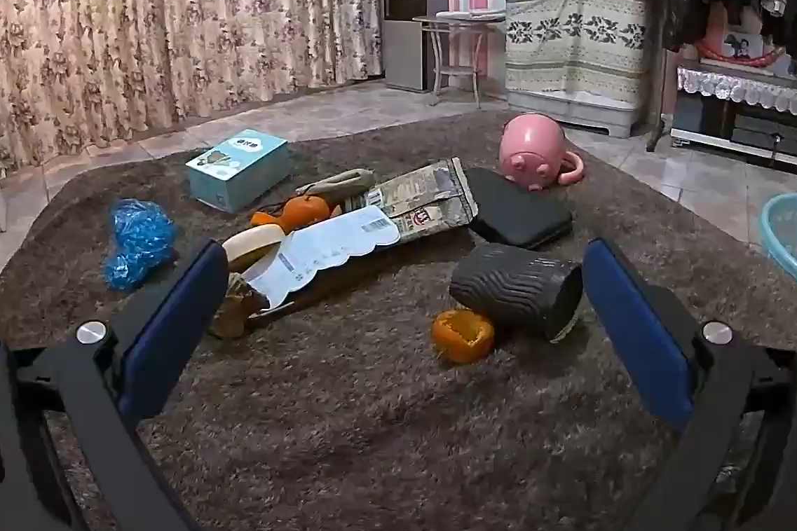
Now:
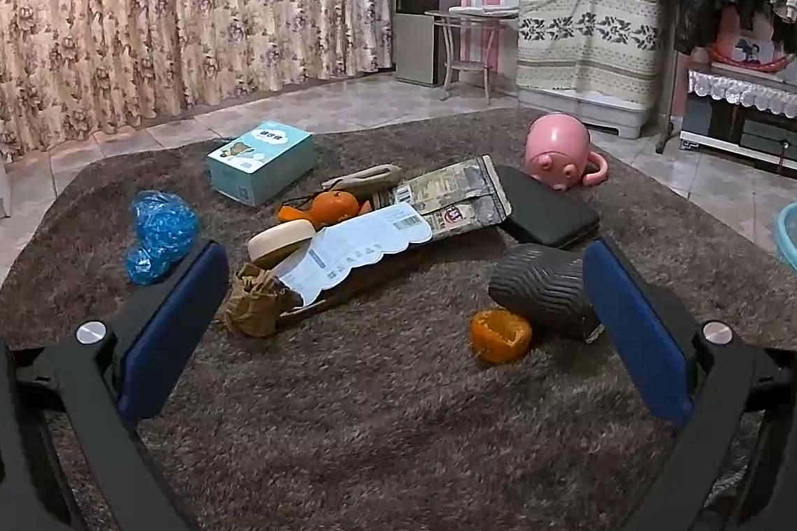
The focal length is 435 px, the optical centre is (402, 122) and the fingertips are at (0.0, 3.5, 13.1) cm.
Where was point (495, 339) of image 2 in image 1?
[455, 338]
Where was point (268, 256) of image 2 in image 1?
[239, 260]
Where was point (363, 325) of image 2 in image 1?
[329, 326]
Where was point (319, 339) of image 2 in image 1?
[286, 340]
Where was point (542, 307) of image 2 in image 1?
[502, 307]
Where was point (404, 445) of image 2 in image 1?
[361, 443]
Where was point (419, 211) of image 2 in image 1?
[388, 214]
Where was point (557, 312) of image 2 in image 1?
[518, 312]
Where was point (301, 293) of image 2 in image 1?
[268, 295]
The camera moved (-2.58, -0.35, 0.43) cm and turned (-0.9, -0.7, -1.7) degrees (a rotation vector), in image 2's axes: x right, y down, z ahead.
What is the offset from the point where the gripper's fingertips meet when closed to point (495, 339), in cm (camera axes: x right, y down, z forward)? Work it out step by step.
In image 1: (455, 338)
Lens distortion: too large to triangulate
Estimated depth ≈ 24.5 cm
Right of the camera ≈ 5.8 cm
Down from the camera ≈ 13.7 cm
From the fingertips = (right, down, depth) − fingertips = (5.8, 13.7, 24.5) − (0.0, 3.5, 13.1) = (5.8, 10.2, 11.4) cm
Is that point where the fingertips would close? no
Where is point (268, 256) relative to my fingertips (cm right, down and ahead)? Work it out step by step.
In image 1: (239, 260)
Lens distortion: too large to triangulate
Estimated depth ≈ 32.4 cm
Right of the camera ≈ -10.8 cm
Down from the camera ≈ 10.8 cm
From the fingertips = (right, down, depth) − fingertips = (-10.8, 10.8, 32.4) − (0.0, 3.5, 13.1) = (-10.8, 7.3, 19.3) cm
Is that point where the fingertips would close? no
